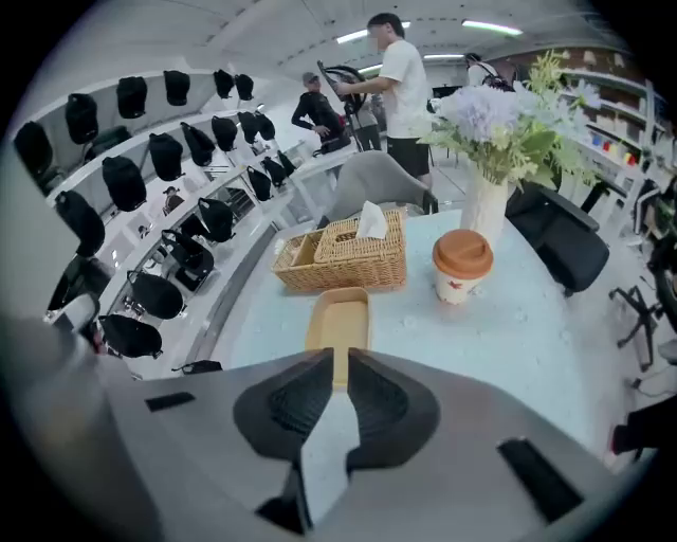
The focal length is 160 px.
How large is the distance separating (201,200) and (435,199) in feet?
3.46

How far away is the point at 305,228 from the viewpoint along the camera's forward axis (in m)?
1.81

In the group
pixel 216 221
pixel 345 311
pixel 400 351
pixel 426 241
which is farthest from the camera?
pixel 216 221

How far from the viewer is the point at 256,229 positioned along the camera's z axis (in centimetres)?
101.7

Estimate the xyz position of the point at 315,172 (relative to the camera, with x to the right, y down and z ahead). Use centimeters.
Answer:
(-22.1, -82.2, 119.6)

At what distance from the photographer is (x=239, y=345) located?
0.37 metres

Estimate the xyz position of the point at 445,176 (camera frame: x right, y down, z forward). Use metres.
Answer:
(1.500, -1.373, 1.882)

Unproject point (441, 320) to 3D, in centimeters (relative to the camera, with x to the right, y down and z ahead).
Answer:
(17.4, 8.6, 24.8)

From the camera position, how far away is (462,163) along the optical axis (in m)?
1.97

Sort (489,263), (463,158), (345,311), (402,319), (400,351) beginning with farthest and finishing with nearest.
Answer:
(463,158) → (345,311) → (402,319) → (400,351) → (489,263)

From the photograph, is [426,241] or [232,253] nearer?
[426,241]

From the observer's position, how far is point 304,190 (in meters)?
1.33

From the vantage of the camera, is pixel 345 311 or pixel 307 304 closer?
pixel 345 311

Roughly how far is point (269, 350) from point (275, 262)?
220 millimetres

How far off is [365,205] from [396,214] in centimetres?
7.3

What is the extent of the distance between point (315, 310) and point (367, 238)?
0.579ft

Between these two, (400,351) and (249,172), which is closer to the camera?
(400,351)

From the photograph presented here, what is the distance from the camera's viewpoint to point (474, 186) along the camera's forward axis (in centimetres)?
18.2

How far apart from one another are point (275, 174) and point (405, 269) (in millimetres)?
1302

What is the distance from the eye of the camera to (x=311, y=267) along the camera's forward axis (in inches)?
12.89

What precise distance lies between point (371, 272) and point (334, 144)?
66.07 inches

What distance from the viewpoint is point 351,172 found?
738 mm

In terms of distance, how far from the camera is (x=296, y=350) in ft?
1.02
